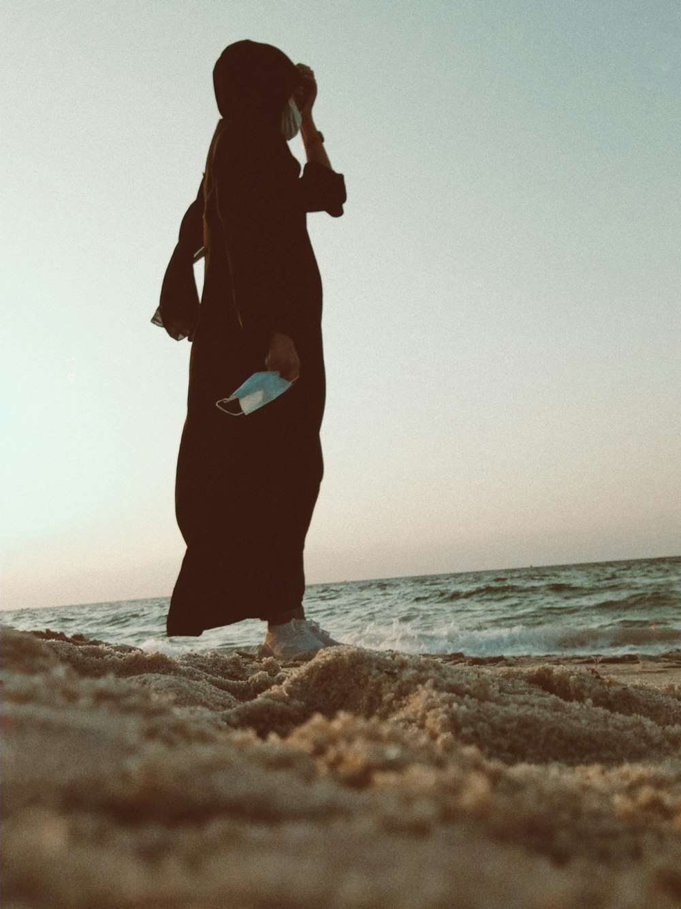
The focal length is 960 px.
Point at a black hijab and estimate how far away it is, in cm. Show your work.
Position in the image: (242, 111)
Opposite edges: (165, 329), (269, 45)
Size in the image = sqrt((269 - 165)**2 + (329 - 45)**2) = 302 px
Physical size ~ 88.8 cm
Depth = focal length * physical size / size in the image = 960 * 88.8 / 302 = 282.3 cm
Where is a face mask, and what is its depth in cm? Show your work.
Position in the image: (255, 394)
Opposite edges: (220, 409), (285, 379)
Size in the image = sqrt((285 - 220)**2 + (409 - 379)**2) = 72 px
Physical size ~ 18.4 cm
Depth = focal length * physical size / size in the image = 960 * 18.4 / 72 = 245.3 cm
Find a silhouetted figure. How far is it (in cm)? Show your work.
Position in the image: (241, 341)
Opposite edges: (263, 45), (272, 650)
Size in the image = sqrt((272 - 263)**2 + (650 - 45)**2) = 605 px
Physical size ~ 169.4 cm
Depth = focal length * physical size / size in the image = 960 * 169.4 / 605 = 268.8 cm
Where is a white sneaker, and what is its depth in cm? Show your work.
Position in the image: (291, 641)
Opposite edges: (263, 644), (320, 639)
Size in the image = sqrt((320 - 263)**2 + (644 - 639)**2) = 57 px
Physical size ~ 15.1 cm
Depth = focal length * physical size / size in the image = 960 * 15.1 / 57 = 254.3 cm
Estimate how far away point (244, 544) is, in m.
2.639
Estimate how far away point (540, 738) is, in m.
1.573
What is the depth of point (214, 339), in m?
2.752
